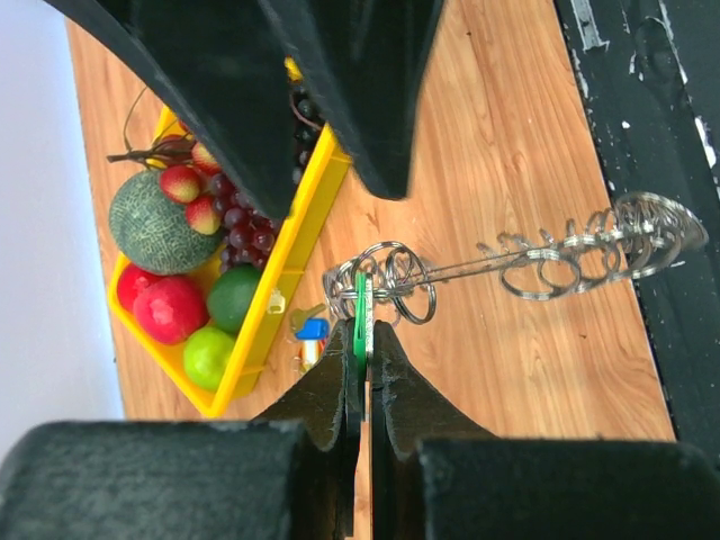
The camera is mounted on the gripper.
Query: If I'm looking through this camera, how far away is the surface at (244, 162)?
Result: Around 0.161 m.
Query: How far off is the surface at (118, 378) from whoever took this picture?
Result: Around 0.748 m.
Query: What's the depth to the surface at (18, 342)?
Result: Around 0.672 m.
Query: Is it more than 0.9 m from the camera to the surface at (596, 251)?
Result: Nope.
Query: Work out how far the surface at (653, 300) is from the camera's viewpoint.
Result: Around 0.338 m.
